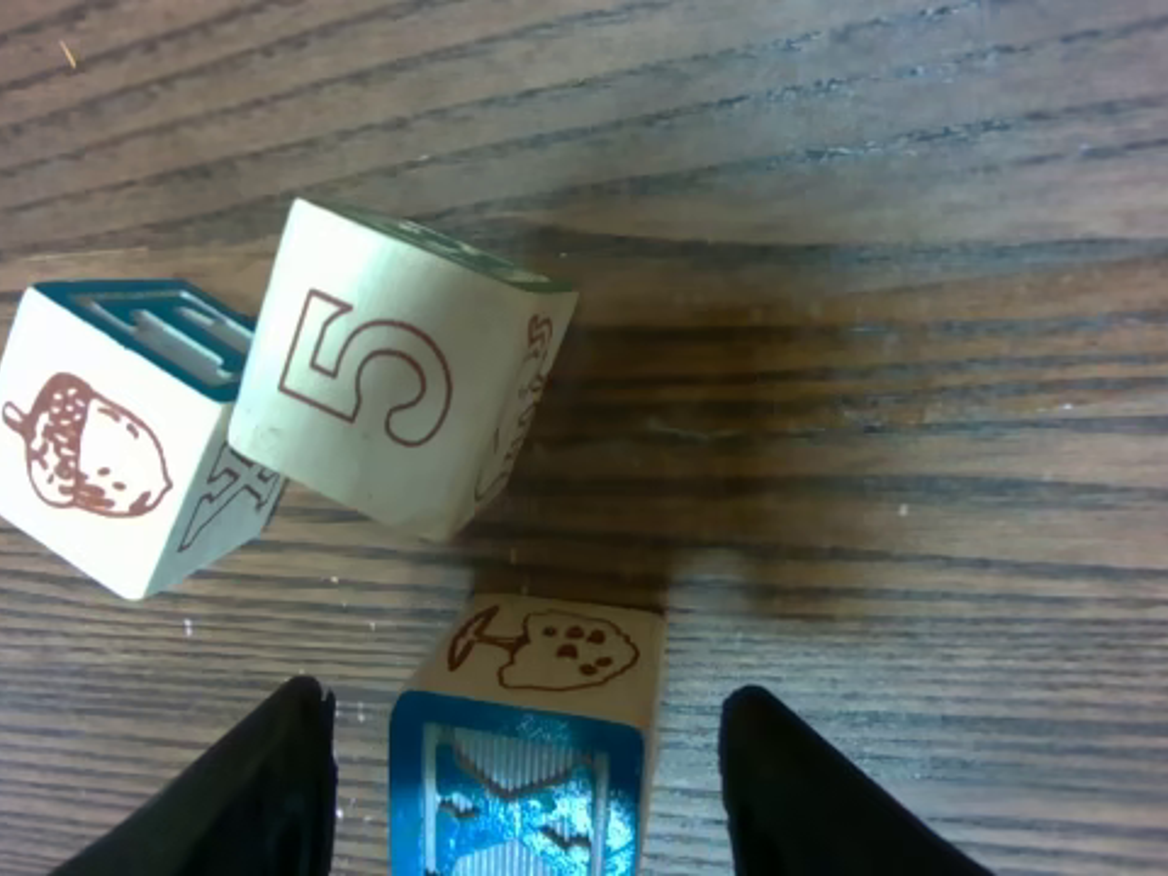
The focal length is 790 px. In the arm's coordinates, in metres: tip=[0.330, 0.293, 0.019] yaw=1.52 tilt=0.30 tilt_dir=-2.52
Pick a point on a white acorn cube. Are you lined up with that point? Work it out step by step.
White acorn cube: pixel (105, 465)
Spot straight below the gripper: (543, 724)
Offset right in the image ≈ -0.056 m
Offset up in the image ≈ 0.030 m
Image right, in the arm's axes = (cos(yaw), sin(yaw)) = (cos(1.52), sin(1.52)) = (0.051, 0.999)
Image up, in the arm's axes = (-sin(yaw), cos(yaw)) = (-0.999, 0.051)
Move = offset right × image right + offset up × image up = -0.056 × (0.051, 0.999) + 0.030 × (-0.999, 0.051) = (-0.033, -0.054) m
New position = tip + move = (0.330, 0.293) + (-0.033, -0.054) = (0.297, 0.239) m
Length of the move = √((-0.033)² + (-0.054)²) = 0.063 m
Lined up (within 0.02 m)? 0.063 ≥ 0.02, so no
